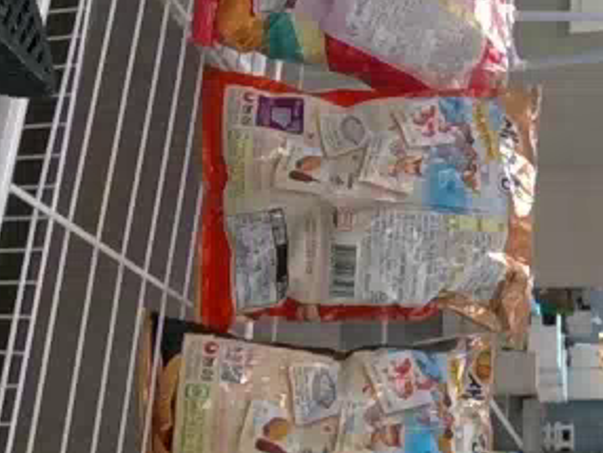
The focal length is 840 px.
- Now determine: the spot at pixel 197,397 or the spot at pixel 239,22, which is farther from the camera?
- The spot at pixel 239,22
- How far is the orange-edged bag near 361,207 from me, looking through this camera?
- About 48.9 cm
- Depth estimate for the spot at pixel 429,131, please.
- About 51.2 cm
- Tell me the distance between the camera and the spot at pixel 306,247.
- About 49.5 cm
